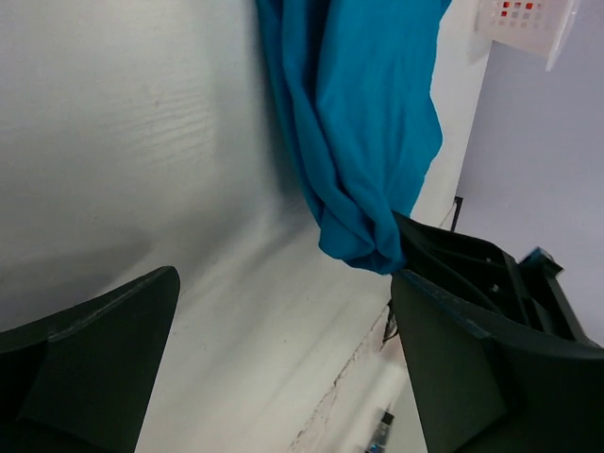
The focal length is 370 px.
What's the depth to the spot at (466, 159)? I'd estimate 807 mm.
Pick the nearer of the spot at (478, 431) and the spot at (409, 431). The spot at (478, 431), by the look of it.
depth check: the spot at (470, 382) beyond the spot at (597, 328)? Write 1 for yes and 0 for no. 0
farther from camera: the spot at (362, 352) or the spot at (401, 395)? The spot at (401, 395) is further.
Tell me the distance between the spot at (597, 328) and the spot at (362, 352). It's about 641 mm.
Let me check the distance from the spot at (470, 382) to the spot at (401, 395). The distance is about 1046 mm.
